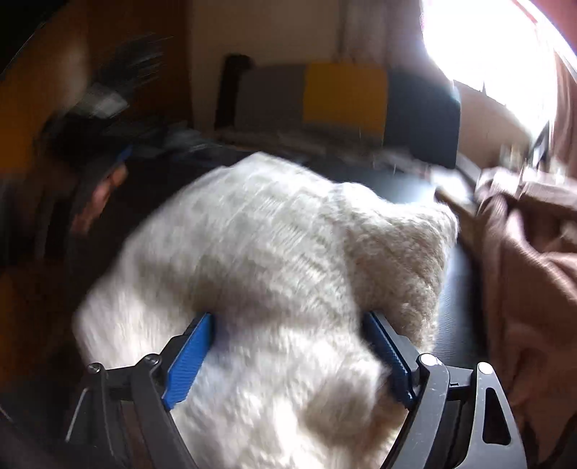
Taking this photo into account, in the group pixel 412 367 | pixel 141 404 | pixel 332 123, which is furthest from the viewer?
pixel 332 123

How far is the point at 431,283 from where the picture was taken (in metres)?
0.104

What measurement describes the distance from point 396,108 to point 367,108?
0.440 ft

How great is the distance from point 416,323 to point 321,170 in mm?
399

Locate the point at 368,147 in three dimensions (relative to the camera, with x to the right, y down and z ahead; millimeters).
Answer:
(337, -424, 817)

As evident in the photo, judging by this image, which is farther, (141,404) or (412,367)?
(412,367)

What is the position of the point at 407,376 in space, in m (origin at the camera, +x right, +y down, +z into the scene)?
(0.045, 0.049, 0.065)

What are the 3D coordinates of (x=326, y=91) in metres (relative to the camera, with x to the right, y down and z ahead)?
(0.165, -0.677, 0.775)

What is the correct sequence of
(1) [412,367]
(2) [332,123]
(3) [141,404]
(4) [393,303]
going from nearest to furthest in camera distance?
1. (3) [141,404]
2. (1) [412,367]
3. (4) [393,303]
4. (2) [332,123]

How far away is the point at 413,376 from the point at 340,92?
1017mm

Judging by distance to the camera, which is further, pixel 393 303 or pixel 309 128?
pixel 309 128

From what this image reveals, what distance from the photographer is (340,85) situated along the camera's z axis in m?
0.749

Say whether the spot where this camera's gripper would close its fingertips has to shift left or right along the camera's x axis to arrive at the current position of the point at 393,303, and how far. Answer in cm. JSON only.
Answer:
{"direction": "right", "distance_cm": 5.6}

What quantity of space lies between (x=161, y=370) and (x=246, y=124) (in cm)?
106.3

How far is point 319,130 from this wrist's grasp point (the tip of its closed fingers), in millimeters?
912

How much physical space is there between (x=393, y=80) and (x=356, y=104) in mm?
232

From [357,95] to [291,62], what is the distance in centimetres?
35.2

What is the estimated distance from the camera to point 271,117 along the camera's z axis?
872 millimetres

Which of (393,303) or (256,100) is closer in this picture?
(393,303)

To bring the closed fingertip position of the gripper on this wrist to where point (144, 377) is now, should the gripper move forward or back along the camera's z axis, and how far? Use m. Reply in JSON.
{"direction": "back", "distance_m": 0.074}

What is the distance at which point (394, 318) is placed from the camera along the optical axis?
0.107 metres

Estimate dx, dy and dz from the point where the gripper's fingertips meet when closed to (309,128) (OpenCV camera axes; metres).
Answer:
(0.088, -0.550, 0.719)

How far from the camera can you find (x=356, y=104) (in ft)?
2.510

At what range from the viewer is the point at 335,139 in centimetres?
84.1

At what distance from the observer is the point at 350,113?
2.576ft

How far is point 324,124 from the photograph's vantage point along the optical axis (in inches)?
32.57

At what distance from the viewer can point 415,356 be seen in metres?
0.073
